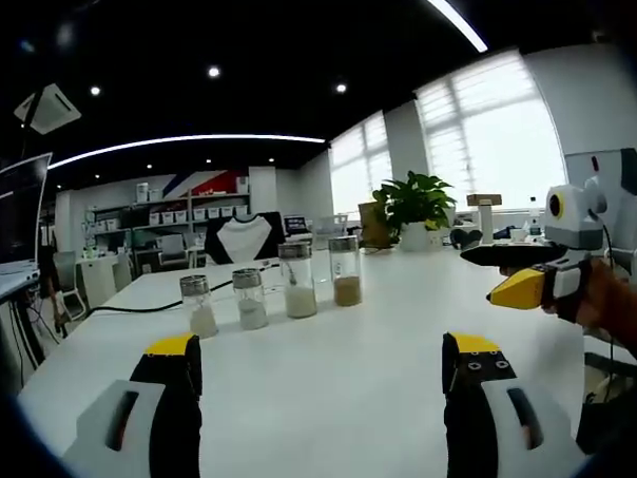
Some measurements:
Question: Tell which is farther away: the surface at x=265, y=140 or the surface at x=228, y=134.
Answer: The surface at x=265, y=140 is further.

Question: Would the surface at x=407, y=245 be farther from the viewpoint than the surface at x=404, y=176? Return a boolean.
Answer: False

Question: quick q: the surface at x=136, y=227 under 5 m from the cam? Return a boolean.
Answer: True

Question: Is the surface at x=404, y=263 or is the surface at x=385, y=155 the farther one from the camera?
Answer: Looks like the surface at x=385, y=155.

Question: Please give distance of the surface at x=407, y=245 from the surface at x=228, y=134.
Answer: Best guess: 3.53 m.

